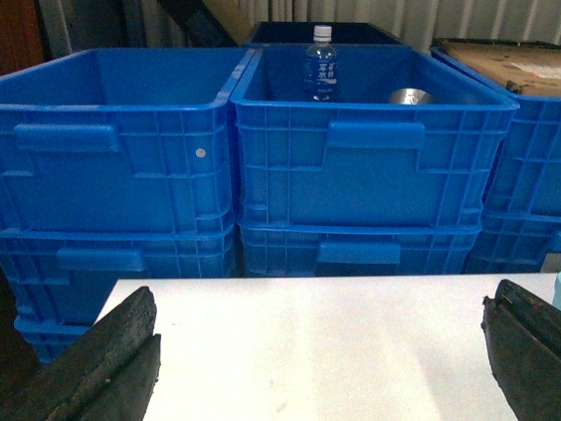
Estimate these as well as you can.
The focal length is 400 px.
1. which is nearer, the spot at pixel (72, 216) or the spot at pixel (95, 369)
The spot at pixel (95, 369) is closest.
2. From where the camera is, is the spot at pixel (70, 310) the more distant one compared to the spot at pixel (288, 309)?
Yes
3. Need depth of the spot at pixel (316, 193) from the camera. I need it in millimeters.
483 mm, roughly.
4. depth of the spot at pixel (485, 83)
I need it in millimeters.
Roughly 531 mm.
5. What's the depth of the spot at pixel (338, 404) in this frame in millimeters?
It's about 353 mm away.
